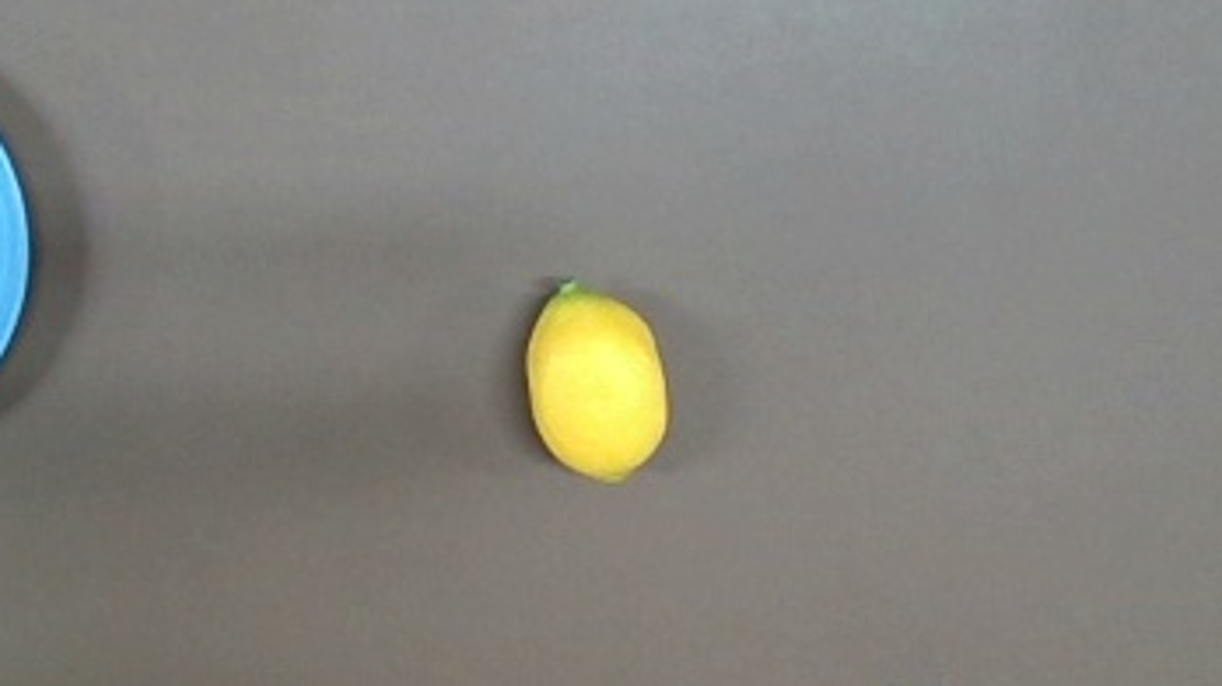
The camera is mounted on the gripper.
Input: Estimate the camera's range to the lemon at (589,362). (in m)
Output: Its depth is about 0.574 metres.
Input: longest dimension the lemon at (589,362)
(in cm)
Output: Looks like 8.4 centimetres.
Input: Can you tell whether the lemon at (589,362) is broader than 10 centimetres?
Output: Nope.
